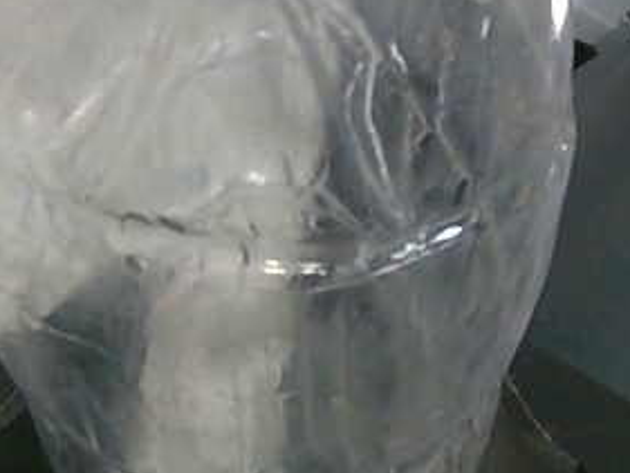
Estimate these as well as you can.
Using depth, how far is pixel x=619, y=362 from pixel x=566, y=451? About 52.1 centimetres.
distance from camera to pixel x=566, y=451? About 7.6 centimetres.
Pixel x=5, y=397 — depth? About 9.3 centimetres.
